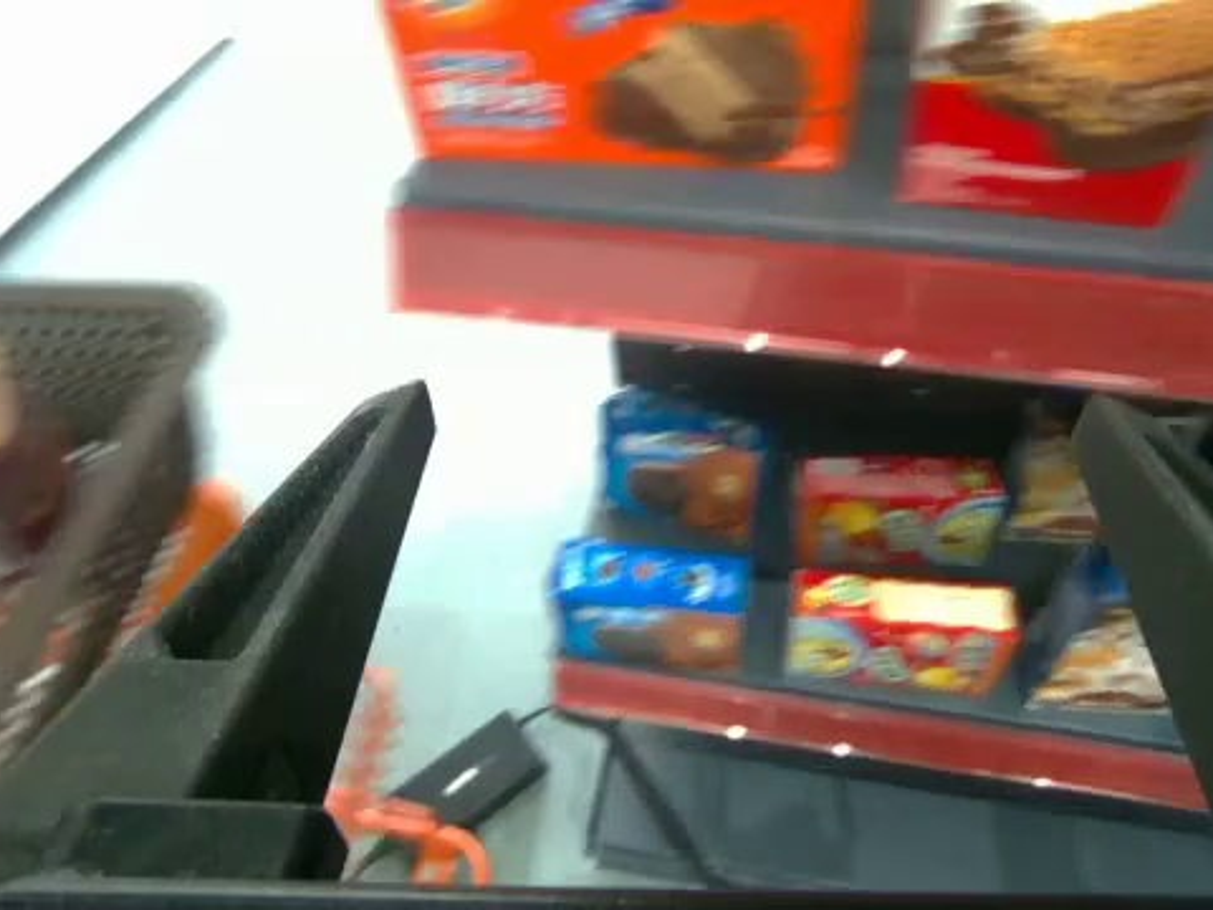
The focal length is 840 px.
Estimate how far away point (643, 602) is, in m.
0.57
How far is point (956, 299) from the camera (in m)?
0.30
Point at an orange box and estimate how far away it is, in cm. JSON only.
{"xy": [706, 84], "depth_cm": 30.4}
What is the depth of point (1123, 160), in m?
0.29
